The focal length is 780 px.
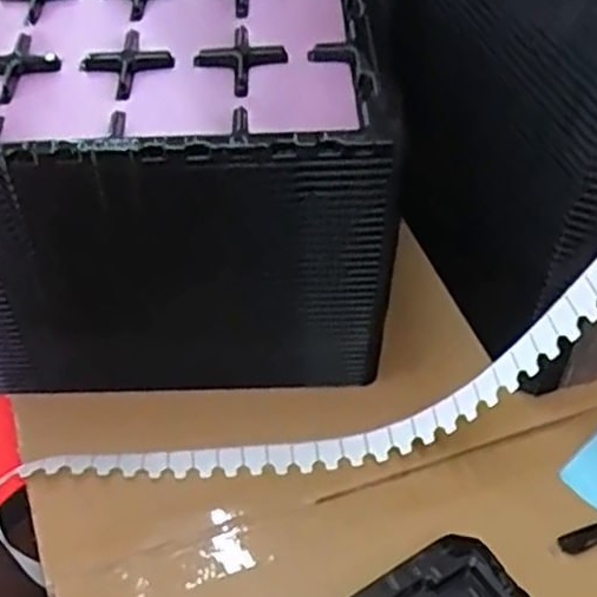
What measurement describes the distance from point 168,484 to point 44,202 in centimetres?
23.1

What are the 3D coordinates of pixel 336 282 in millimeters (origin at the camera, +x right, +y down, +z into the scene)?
(28, -11, 593)

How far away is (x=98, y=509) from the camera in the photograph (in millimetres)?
579

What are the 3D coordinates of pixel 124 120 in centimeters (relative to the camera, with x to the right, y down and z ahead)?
(-11.6, -11.7, 52.7)

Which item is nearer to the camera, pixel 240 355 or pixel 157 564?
pixel 157 564

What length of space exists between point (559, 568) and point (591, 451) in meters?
0.102

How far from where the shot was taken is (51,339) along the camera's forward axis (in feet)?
2.108

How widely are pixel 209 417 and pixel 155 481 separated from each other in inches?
3.44

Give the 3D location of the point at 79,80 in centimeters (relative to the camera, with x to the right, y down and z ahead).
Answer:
(-15.8, -15.6, 57.4)

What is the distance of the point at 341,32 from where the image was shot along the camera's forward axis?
610 millimetres

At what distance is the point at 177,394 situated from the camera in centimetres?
65.6

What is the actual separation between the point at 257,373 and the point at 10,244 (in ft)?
0.721

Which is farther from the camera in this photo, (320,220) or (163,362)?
(163,362)

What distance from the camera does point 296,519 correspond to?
0.583 meters

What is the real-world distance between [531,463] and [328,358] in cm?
17.9

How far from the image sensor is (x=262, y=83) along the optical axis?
0.563 metres

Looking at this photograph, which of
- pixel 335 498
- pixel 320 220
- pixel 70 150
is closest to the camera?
pixel 70 150

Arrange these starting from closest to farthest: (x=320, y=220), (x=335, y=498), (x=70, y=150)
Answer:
(x=70, y=150) → (x=320, y=220) → (x=335, y=498)

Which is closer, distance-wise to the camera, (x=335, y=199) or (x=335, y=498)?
(x=335, y=199)

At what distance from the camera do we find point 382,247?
56.0cm

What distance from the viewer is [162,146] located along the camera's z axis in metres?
0.491

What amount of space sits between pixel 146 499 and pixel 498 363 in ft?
0.926

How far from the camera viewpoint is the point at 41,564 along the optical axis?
1.857 feet
